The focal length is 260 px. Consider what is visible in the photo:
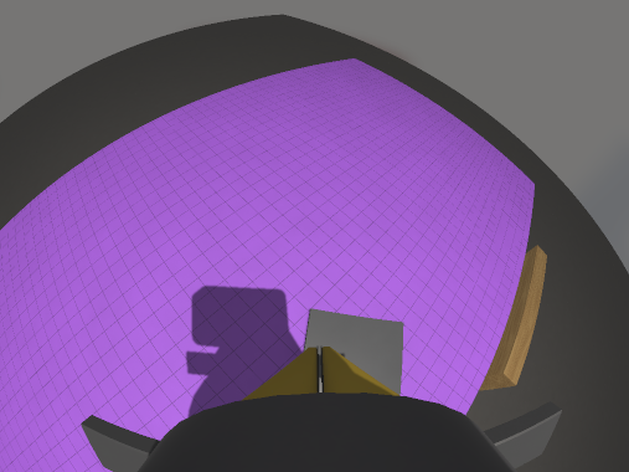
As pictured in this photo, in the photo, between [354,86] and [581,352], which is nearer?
[354,86]

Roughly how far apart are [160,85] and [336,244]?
260.8cm

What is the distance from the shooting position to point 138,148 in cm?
31.7

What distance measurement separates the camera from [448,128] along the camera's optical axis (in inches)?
19.69

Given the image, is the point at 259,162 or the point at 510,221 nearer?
the point at 259,162

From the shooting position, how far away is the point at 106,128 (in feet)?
4.870

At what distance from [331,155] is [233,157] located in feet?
0.456

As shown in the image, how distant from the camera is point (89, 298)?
0.198m

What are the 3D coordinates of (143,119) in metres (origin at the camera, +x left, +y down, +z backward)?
(1.324, -0.898, -1.580)

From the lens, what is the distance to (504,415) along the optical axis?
0.894m

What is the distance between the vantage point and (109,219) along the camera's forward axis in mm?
250

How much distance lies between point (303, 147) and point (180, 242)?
217 mm

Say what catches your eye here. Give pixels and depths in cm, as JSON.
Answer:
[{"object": "tile", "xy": [360, 343], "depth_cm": 22.5}]

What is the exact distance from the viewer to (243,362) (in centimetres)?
20.6

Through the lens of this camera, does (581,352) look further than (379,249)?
Yes

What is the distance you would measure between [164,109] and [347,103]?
189.6 centimetres

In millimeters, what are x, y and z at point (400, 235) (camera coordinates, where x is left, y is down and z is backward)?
(-105, -1, -310)

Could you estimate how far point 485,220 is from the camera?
0.360 m
